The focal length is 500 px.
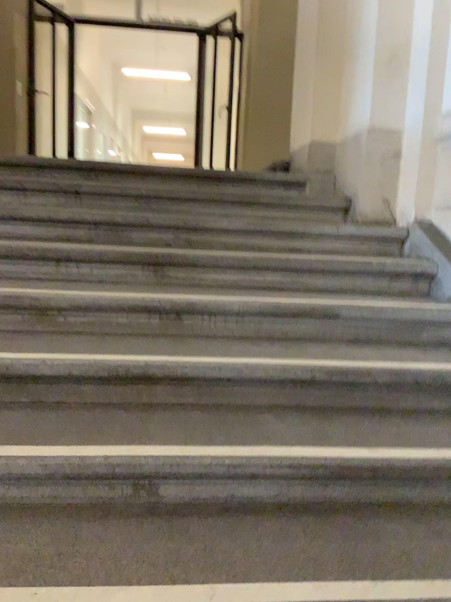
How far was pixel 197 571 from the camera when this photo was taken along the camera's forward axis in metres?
1.03

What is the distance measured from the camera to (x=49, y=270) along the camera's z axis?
2008mm

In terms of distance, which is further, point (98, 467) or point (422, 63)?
point (422, 63)

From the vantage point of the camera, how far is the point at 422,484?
52.0 inches

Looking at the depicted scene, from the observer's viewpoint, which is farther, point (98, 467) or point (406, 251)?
point (406, 251)

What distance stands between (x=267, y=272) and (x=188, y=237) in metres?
0.45

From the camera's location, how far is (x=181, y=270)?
2.11m

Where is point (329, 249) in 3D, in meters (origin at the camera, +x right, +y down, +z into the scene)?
(0.49, -0.24, 2.39)

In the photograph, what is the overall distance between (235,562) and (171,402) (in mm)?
562

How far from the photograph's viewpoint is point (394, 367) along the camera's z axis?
5.24ft

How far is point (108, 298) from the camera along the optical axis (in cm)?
183

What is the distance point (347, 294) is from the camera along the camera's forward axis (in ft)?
6.85

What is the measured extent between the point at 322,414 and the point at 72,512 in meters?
0.75

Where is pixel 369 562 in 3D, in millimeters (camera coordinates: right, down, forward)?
(308, 568, 1089)

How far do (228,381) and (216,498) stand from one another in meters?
0.37

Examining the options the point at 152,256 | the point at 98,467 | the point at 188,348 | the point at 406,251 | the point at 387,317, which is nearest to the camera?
the point at 98,467

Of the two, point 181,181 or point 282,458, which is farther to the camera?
point 181,181

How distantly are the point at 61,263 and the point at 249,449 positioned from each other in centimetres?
121

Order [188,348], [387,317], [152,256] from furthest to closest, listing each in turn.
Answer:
[152,256]
[387,317]
[188,348]

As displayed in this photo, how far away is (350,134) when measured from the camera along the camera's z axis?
2.89 meters

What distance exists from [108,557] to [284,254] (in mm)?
1551

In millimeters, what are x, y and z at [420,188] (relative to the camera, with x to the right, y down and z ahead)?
(922, -528, 2395)

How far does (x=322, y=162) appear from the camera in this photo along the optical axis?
3076 mm
